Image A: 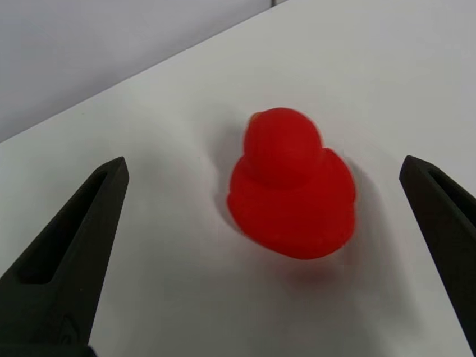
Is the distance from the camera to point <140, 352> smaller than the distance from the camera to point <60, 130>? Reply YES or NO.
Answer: YES
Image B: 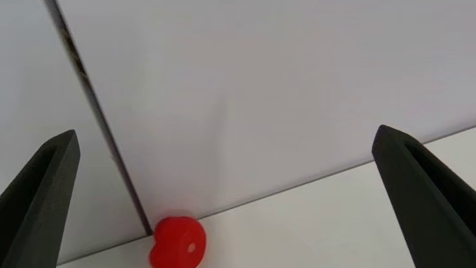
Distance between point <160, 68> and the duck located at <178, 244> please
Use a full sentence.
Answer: The distance separating point <160, 68> and the duck located at <178, 244> is roughly 151 millimeters.
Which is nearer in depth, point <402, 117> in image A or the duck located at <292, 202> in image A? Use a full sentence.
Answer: In the depth comparison of point <402, 117> in image A and the duck located at <292, 202> in image A, the closer one is the duck located at <292, 202> in image A.
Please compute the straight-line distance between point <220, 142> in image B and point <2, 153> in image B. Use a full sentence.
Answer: distance from point <220, 142> in image B to point <2, 153> in image B is roughly 151 millimeters
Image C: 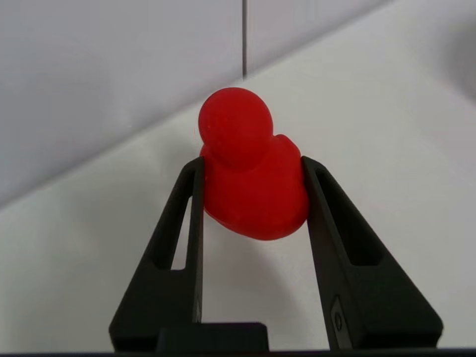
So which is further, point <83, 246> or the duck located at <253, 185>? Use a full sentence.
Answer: Measured from the camera, the farther of point <83, 246> and the duck located at <253, 185> is point <83, 246>.
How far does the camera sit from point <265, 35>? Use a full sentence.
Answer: Point <265, 35> has a depth from the camera of 249 millimeters.
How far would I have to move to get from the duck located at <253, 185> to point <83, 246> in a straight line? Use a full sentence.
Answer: The Euclidean distance from the duck located at <253, 185> to point <83, 246> measures 129 millimeters.
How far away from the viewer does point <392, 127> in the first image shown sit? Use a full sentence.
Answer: The depth of point <392, 127> in the first image shown is 170 millimeters.
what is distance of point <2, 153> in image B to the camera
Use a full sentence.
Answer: The estimated depth of point <2, 153> in image B from the camera is 259 millimeters.
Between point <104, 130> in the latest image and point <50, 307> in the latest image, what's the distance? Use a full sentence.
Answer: Point <50, 307> in the latest image lies at a distance from point <104, 130> in the latest image of about 114 millimeters.
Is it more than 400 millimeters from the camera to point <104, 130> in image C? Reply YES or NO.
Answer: NO
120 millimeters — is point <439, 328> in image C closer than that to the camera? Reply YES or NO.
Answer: YES
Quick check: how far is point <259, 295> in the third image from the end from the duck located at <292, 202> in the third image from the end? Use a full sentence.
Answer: From point <259, 295> in the third image from the end to the duck located at <292, 202> in the third image from the end it is 37 millimeters.
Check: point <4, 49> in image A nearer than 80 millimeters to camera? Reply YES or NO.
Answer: NO
